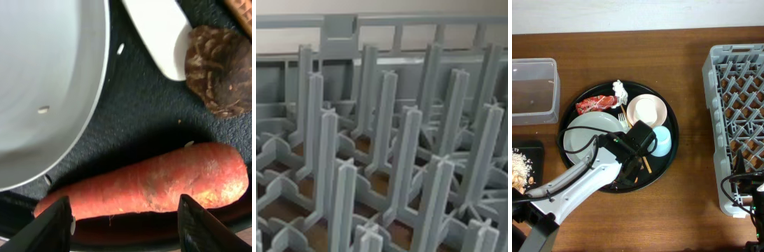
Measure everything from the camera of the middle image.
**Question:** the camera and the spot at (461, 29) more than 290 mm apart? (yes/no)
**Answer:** Yes.

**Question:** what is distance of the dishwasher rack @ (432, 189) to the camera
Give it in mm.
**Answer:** 285 mm.

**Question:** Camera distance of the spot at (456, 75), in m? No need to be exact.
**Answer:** 0.39 m.

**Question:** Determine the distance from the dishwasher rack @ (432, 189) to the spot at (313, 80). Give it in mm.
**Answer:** 135 mm.

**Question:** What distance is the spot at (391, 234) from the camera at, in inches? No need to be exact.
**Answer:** 14 in.

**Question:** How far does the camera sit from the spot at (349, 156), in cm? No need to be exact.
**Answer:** 44 cm.

